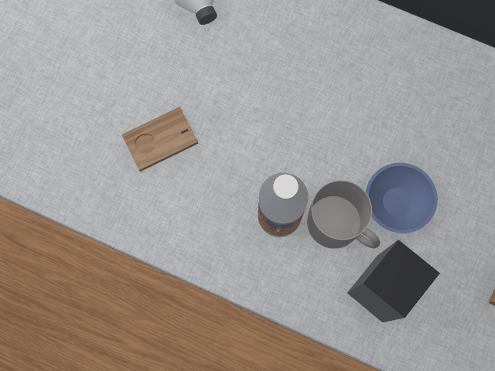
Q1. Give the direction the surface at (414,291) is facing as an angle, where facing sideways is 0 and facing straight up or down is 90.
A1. ~90°

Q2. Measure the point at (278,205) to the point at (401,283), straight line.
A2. ~18 centimetres

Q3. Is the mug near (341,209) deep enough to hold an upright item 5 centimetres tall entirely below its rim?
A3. yes

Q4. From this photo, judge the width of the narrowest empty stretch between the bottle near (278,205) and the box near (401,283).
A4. ~11 centimetres

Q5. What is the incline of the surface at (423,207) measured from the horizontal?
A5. ~48°

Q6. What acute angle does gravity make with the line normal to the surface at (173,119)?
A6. ~0°

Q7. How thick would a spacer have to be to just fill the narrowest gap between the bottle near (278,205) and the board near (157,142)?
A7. ~13 centimetres

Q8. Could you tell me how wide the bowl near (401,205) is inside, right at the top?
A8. ~9 centimetres

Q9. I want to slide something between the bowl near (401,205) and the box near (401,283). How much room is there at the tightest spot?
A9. ~3 centimetres

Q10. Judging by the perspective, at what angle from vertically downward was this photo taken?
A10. ~12°

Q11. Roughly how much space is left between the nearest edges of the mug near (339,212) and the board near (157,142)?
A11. ~19 centimetres

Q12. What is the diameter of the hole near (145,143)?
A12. ~3 centimetres

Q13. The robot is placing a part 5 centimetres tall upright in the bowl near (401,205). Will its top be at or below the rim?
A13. no

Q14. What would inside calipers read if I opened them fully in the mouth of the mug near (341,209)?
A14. ~8 centimetres

